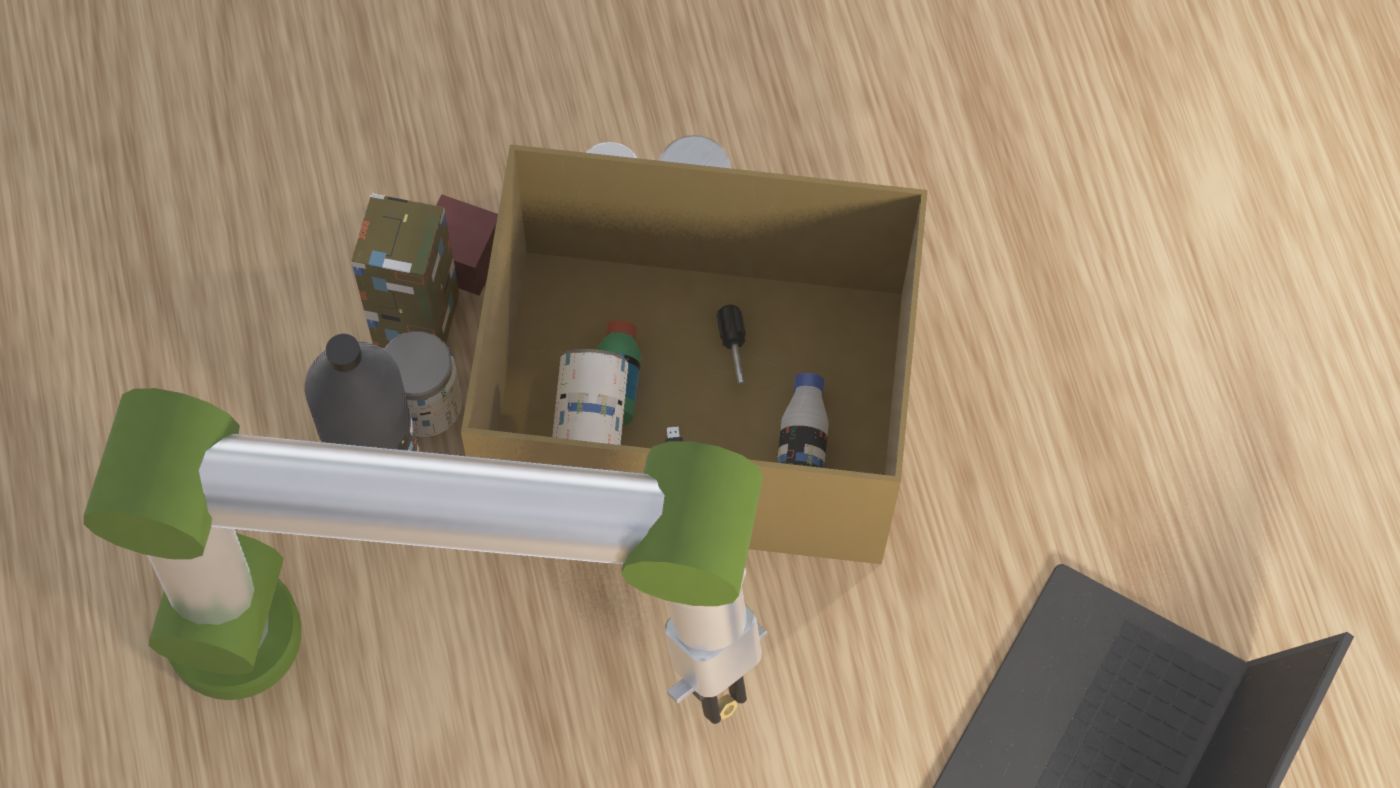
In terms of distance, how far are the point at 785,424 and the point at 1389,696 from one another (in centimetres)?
63.8

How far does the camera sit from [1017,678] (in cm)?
236.9

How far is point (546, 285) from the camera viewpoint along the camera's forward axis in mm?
2540

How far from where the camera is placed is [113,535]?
1.989m

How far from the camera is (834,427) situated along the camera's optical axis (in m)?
2.480

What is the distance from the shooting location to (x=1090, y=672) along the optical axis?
7.781ft

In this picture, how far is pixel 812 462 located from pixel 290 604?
0.522 metres

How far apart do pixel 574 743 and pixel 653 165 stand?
55.5cm

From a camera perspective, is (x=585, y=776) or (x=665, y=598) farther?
(x=585, y=776)

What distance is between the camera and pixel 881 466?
8.084 ft

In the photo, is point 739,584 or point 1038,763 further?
point 1038,763

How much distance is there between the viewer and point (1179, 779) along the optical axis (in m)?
2.331

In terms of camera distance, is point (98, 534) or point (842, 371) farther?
point (842, 371)

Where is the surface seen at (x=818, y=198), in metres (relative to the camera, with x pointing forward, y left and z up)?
(2.373, -0.114, 0.188)

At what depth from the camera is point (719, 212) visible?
2.423 metres

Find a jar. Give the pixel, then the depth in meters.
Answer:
(427,381), 2.385 meters

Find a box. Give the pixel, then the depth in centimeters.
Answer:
[405,269], 233.4 centimeters

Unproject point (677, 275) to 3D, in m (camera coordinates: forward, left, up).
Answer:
(2.546, 0.023, 0.122)

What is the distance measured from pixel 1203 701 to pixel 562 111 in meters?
0.903
